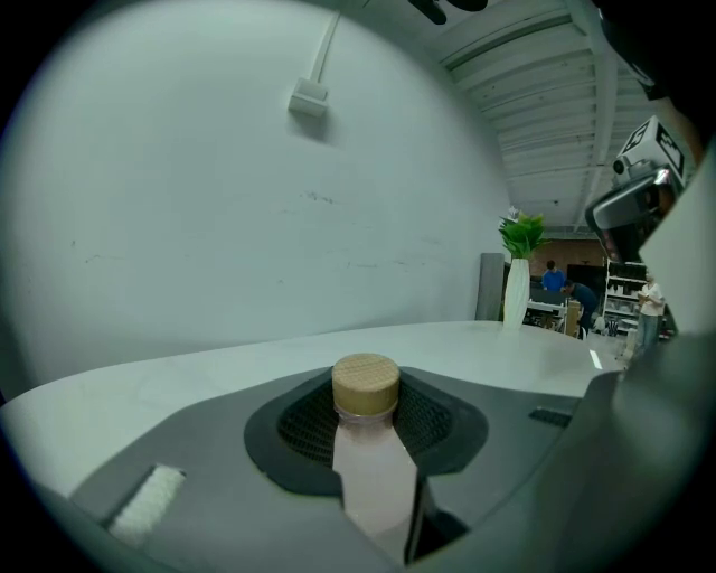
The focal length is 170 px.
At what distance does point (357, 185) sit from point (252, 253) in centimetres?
29.4

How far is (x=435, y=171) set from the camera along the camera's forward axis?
1.812ft

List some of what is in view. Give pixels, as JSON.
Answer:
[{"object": "bottle", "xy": [369, 460]}]

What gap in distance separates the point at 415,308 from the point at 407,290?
0.077 m

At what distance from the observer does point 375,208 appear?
0.423 m

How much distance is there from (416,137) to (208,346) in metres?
0.865

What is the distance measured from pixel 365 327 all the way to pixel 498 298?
2.542 ft

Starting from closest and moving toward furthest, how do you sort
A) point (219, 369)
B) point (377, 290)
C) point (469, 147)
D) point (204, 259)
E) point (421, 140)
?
1. point (219, 369)
2. point (204, 259)
3. point (377, 290)
4. point (421, 140)
5. point (469, 147)

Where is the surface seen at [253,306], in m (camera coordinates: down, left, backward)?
(0.039, 0.208, -0.294)

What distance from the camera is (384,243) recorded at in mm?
450

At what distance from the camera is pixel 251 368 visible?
7.33 inches

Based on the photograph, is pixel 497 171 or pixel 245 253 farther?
pixel 497 171

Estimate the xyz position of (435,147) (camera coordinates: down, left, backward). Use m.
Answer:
(-0.577, -0.311, -0.548)

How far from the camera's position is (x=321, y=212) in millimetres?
348

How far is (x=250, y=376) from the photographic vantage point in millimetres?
171

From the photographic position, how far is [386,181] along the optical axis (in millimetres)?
432

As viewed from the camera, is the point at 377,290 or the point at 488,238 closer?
the point at 377,290

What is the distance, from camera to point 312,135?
30.6 cm
